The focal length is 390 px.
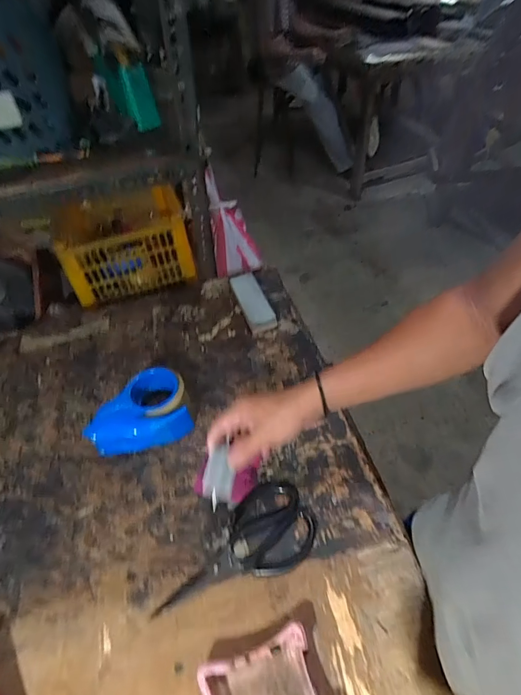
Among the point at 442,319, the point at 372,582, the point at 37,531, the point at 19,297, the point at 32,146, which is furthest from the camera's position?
the point at 19,297

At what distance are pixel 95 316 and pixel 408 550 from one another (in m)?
0.70

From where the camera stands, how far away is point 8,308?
0.94 meters

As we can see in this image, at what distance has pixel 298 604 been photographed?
0.46 meters

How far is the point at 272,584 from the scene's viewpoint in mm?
476

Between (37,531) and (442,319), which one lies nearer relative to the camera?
(442,319)

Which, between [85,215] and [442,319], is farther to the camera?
[85,215]

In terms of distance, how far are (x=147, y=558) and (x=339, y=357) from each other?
4.678 feet

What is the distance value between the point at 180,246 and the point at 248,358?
38.1cm

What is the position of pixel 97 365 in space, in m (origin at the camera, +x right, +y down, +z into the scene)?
(-0.309, 0.034, 0.734)

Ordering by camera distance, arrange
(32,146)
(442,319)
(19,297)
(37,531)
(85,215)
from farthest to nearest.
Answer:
(85,215), (19,297), (32,146), (37,531), (442,319)

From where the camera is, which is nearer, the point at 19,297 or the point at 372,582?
the point at 372,582

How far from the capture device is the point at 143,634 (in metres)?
0.45

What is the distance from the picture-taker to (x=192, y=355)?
0.74 metres

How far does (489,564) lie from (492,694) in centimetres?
10.8

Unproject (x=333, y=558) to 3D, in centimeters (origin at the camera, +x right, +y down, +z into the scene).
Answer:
(9.2, 26.6, 48.8)

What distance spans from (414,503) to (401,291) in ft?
3.65

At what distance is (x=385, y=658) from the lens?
41.8cm

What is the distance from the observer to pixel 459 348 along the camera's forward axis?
1.395 feet

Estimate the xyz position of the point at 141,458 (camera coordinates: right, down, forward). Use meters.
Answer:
(-0.183, 0.171, 0.596)

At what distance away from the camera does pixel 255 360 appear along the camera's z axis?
28.48 inches

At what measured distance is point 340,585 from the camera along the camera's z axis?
0.47 m

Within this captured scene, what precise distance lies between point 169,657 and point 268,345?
1.551 feet
